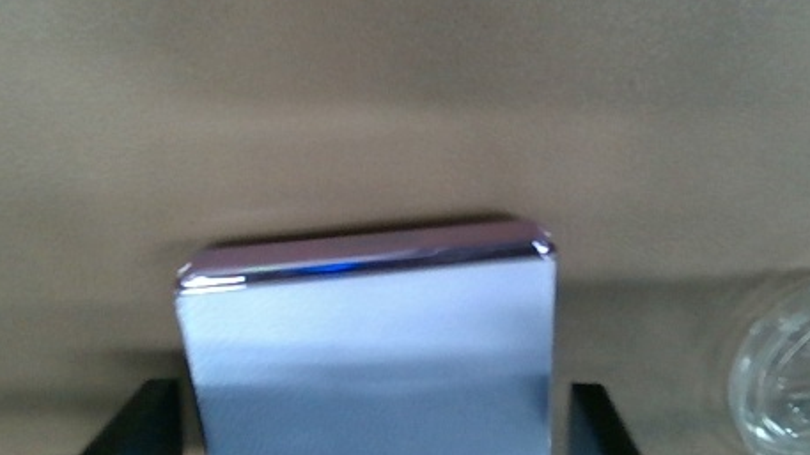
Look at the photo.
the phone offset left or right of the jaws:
left by 0.1 cm
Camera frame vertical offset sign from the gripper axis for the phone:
up
